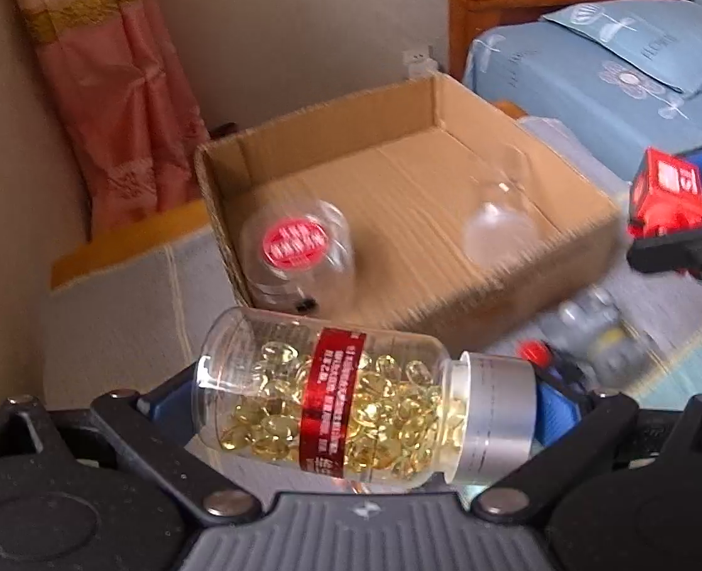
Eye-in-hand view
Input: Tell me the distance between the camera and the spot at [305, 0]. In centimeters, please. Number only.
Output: 97.7
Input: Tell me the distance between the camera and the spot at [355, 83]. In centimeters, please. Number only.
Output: 119.1
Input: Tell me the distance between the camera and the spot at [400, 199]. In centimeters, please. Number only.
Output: 40.6
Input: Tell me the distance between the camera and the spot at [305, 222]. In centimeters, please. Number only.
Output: 32.6
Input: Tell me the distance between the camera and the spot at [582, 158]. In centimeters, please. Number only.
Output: 45.0
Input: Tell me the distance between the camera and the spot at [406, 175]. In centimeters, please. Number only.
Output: 42.7
